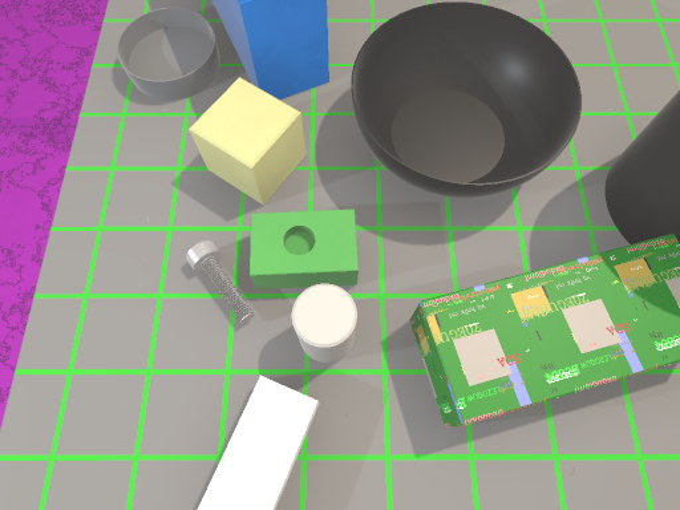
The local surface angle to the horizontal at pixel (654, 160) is 88°.
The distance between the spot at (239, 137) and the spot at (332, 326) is 12.7 cm.
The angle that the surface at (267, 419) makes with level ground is 0°.
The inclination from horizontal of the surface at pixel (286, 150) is 90°.
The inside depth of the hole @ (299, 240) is 0.9 cm.
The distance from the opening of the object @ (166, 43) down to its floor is 1.6 cm.
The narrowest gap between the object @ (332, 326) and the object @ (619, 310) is 3.4 cm.
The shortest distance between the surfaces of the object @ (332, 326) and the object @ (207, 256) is 2.8 cm.
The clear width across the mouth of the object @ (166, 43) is 6.9 cm.
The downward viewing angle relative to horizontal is 68°.
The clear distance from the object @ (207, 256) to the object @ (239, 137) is 4.1 cm.
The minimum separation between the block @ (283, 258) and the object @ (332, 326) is 1.4 cm.
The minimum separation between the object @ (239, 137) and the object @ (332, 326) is 8.1 cm.
